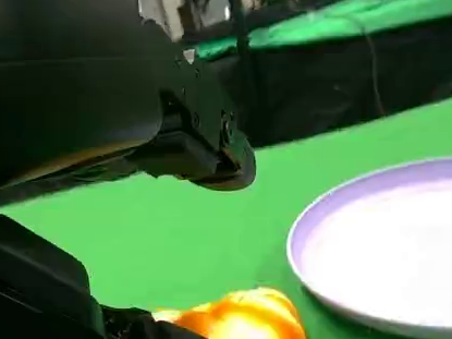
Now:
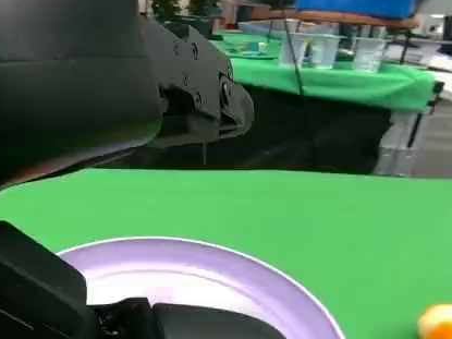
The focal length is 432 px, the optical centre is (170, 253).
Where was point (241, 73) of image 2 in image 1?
[402, 14]
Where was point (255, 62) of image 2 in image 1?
out of view
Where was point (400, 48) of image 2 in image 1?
out of view
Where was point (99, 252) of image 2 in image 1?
[354, 188]
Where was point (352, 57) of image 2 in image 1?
out of view
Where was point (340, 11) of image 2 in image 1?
out of view
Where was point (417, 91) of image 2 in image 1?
out of view
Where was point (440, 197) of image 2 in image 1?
out of view
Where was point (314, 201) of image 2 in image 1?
out of view
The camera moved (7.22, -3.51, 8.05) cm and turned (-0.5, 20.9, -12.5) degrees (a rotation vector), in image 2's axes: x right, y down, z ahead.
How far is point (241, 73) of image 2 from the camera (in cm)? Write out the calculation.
In image 1: (402, 14)
Lens distortion: too large to triangulate
Depth ≈ 80.0 cm
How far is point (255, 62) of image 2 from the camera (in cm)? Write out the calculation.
In image 1: out of view, so can't triangulate
Depth ≈ 81.3 cm
